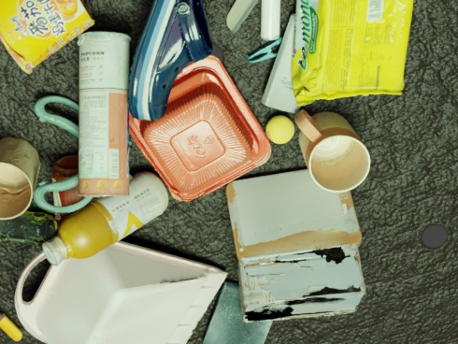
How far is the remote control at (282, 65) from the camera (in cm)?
117.9
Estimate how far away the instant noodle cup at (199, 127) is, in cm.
119.2
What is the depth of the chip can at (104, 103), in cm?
113.4
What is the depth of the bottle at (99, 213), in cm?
119.0
